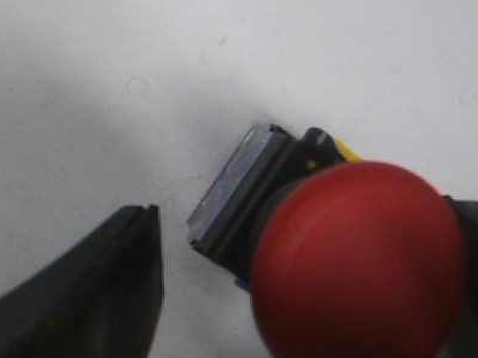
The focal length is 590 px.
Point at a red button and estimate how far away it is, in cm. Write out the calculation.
Location: (359, 276)
Endpoints: (251, 277), (465, 277)
Size in the image = 465 − 251 = 214 px
Actual size ≈ 3.8 cm
Distance from the camera = focal length × actual size / size in the image = 590 × 3.8 / 214 = 10.5 cm
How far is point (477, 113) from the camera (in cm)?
19.7
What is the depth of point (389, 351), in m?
0.10
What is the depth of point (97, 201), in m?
0.15
